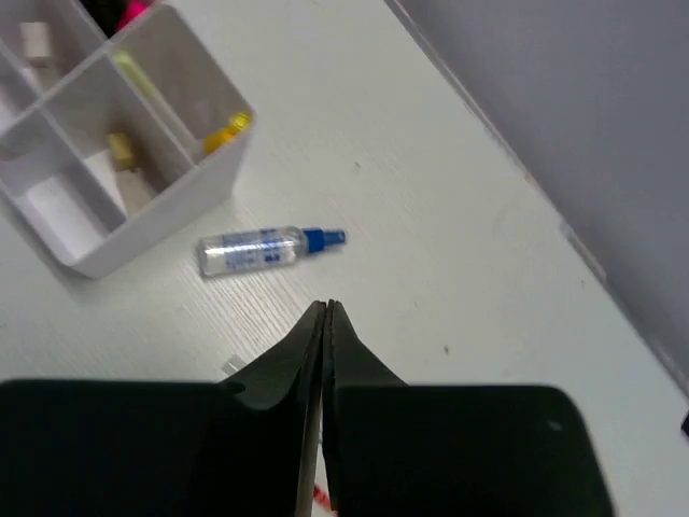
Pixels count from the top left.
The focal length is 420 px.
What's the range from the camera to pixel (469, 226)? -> 0.465 meters
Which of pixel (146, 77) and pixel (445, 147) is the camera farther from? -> pixel (445, 147)
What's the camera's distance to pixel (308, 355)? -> 0.096 meters
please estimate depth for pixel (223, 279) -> 0.370 meters
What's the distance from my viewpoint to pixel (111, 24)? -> 0.326 meters
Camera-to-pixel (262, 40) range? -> 0.433 meters
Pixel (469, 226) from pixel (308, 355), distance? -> 0.402 meters
